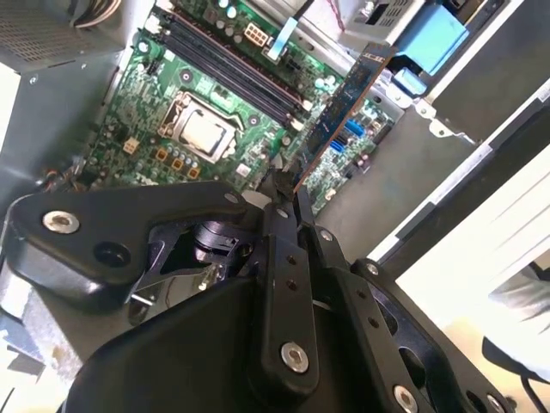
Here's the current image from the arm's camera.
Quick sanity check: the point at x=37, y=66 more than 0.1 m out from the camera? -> Yep
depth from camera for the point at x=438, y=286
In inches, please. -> 19.1
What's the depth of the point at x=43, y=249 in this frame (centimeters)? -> 6.2
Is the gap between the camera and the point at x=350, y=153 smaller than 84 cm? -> Yep
